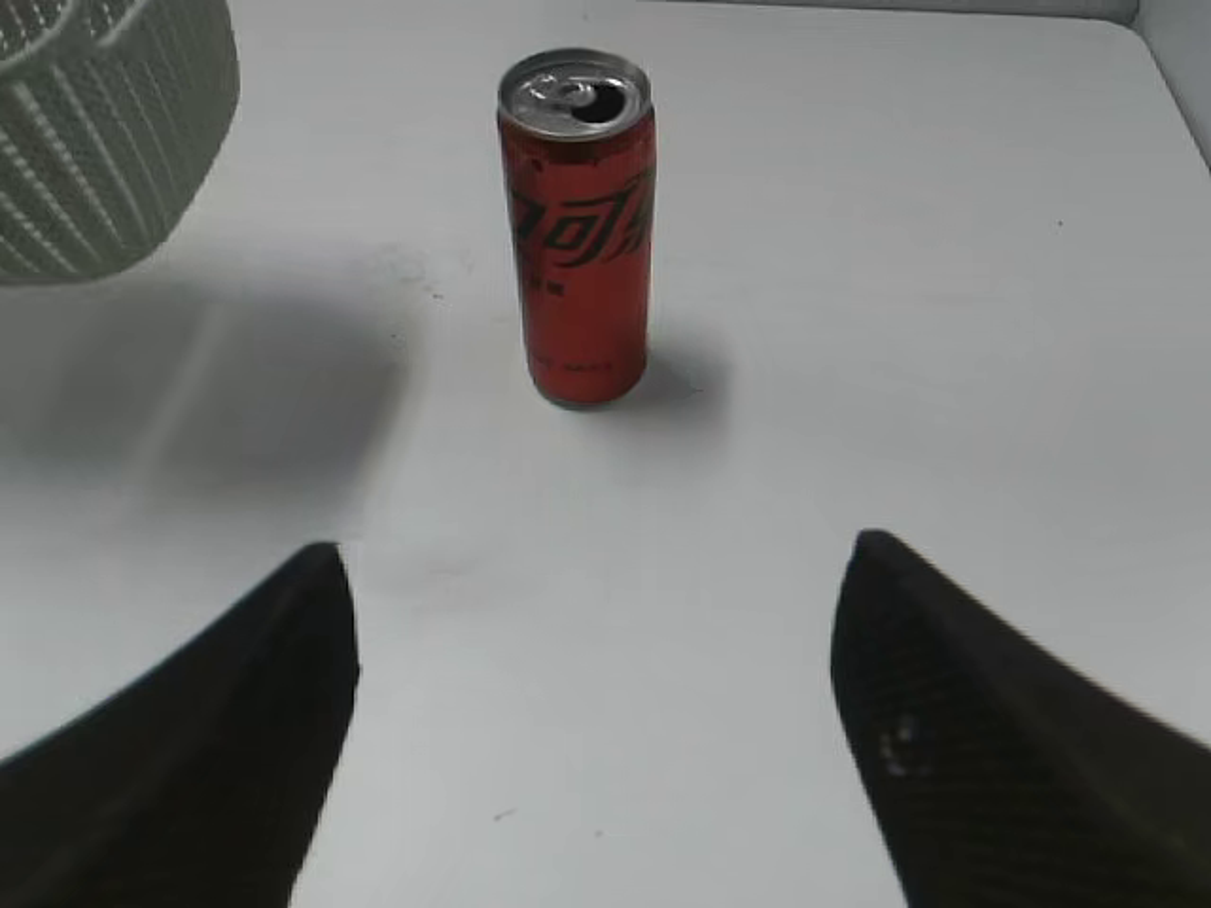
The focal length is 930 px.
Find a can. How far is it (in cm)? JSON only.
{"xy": [578, 226], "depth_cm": 32.5}
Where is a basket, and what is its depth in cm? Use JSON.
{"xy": [105, 133], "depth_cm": 27.6}
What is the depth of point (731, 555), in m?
0.360
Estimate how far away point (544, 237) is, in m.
0.332
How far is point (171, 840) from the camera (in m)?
0.070
